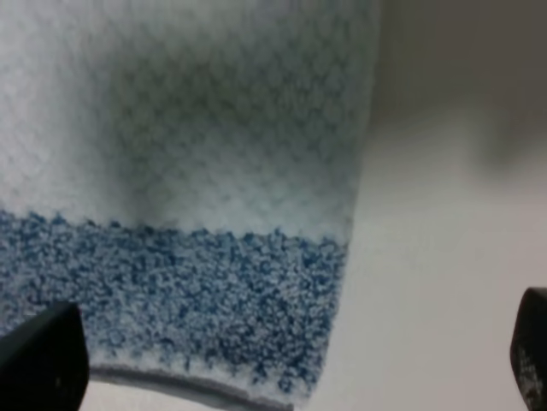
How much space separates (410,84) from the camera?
158mm

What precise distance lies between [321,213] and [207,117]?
0.046m

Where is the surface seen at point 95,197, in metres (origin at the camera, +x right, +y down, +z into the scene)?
(-0.054, -0.002, 0.159)

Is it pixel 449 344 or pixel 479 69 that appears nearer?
pixel 479 69

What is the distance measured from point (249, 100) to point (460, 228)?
8.1cm

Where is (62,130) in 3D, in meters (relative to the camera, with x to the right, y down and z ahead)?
(-0.061, -0.021, 0.153)

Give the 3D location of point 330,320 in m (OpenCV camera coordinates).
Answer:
(0.019, 0.038, 0.171)

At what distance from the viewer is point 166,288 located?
16.7 centimetres

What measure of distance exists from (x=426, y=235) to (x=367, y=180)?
0.028 metres

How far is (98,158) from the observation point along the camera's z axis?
155mm

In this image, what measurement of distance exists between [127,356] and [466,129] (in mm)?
130

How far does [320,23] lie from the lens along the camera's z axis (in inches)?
5.71

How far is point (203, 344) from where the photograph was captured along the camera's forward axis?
172 millimetres

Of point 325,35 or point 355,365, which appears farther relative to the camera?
point 355,365

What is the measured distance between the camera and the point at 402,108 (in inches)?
6.32

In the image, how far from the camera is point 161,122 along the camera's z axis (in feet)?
0.501

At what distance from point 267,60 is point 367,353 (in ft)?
0.347

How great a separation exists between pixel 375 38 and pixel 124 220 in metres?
0.092

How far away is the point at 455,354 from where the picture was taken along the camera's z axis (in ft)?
0.609

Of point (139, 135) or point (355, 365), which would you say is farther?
point (355, 365)

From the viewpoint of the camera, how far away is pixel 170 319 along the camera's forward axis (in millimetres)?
170
